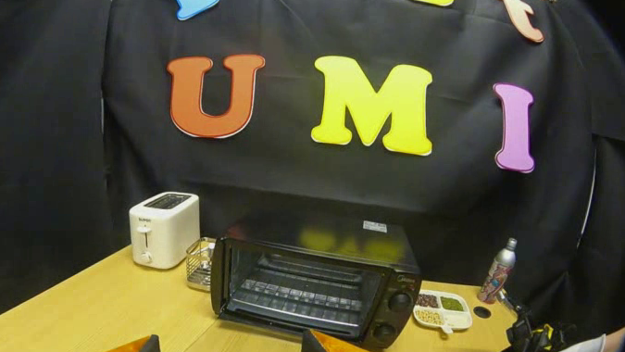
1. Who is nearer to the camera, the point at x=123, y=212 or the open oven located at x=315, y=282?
The open oven located at x=315, y=282.
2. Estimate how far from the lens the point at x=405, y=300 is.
Approx. 37.7 cm.
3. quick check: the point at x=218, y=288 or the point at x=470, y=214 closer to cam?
The point at x=218, y=288.
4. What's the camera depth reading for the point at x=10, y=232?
Approx. 49.4 cm.
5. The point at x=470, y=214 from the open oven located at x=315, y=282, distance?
Approx. 52.6 cm.
